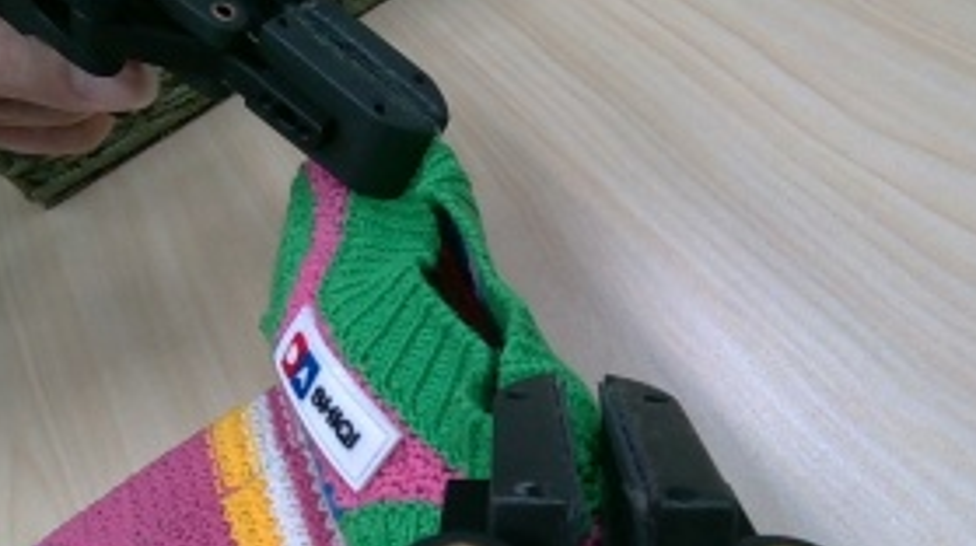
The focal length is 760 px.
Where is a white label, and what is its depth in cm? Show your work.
Location: (337, 397)
Edges: (300, 419), (355, 381)
Span in pixels = sqrt((355 - 300)**2 + (419 - 381)**2) = 67 px
Physical span ~ 1.4 cm
Depth = focal length * physical span / span in pixels = 760 * 1.4 / 67 = 15.9 cm
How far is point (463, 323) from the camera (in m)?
0.156
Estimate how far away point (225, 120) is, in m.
0.336
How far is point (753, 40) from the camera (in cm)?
27.2
